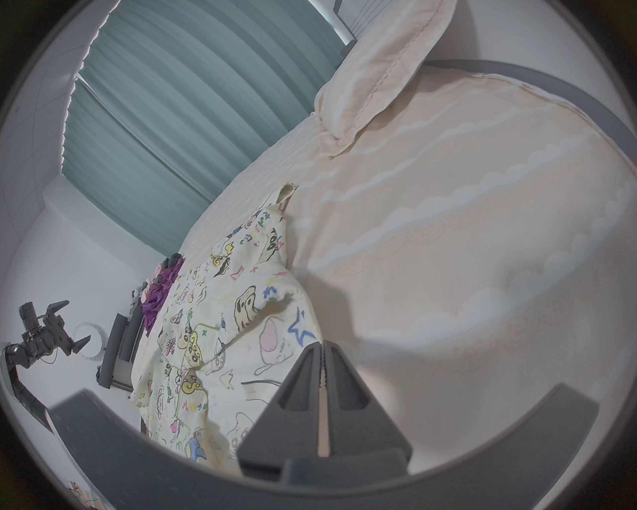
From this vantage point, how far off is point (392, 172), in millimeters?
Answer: 155 mm.
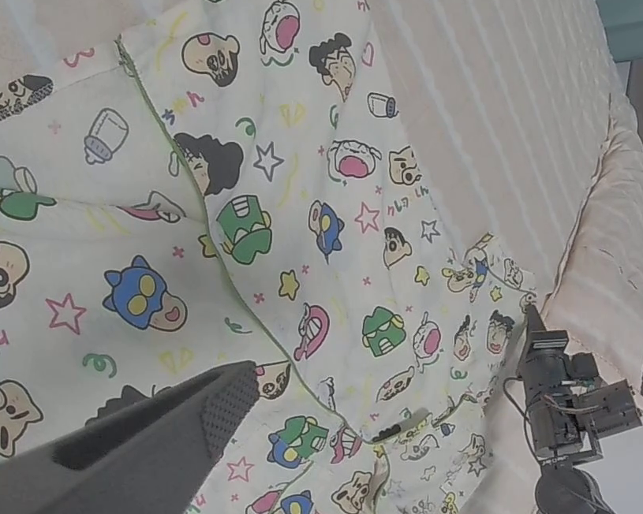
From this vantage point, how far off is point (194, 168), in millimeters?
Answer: 270 mm.
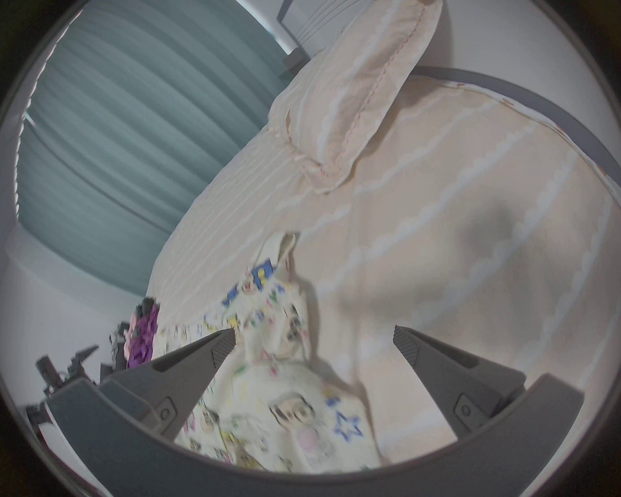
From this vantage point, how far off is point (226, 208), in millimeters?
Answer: 457 mm.
